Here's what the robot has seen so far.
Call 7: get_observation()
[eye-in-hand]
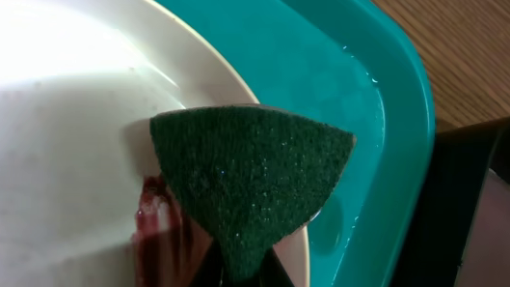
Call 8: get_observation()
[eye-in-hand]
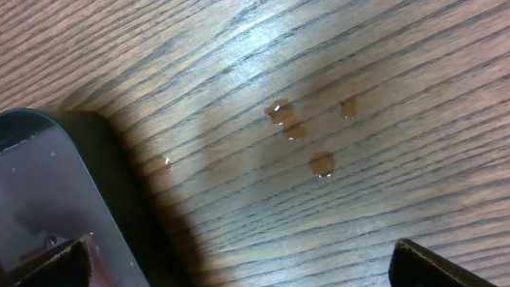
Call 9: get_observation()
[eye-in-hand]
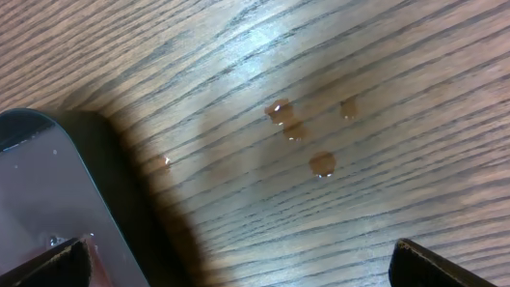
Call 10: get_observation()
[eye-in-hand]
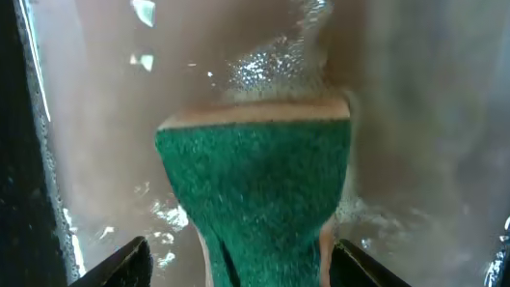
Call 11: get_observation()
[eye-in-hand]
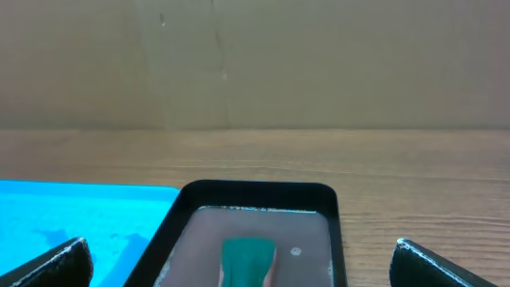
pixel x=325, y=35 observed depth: 53.8 cm
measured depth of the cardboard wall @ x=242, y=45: 57.0 cm
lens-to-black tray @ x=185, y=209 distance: 39.0 cm
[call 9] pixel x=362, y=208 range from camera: 16.6 cm
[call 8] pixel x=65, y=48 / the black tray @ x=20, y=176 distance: 8.4 cm
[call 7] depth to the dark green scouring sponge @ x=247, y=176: 7.8 cm
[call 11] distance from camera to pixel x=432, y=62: 53.0 cm
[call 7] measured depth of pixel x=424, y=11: 17.1 cm
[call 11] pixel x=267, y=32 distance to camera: 55.1 cm
